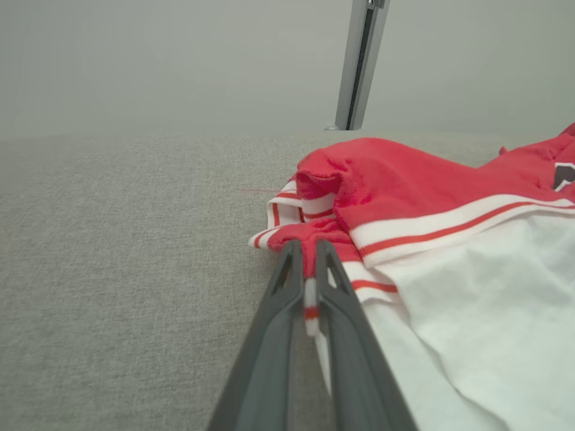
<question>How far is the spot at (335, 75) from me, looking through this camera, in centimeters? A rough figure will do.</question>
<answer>61</answer>
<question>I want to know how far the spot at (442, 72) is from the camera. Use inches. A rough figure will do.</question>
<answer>24</answer>
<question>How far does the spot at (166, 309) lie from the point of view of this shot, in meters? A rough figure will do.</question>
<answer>0.15</answer>
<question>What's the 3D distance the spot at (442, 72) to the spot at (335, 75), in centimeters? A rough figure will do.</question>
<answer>23</answer>
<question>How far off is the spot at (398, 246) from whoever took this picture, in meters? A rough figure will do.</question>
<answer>0.13</answer>
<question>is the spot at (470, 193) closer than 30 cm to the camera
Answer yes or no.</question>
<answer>yes</answer>
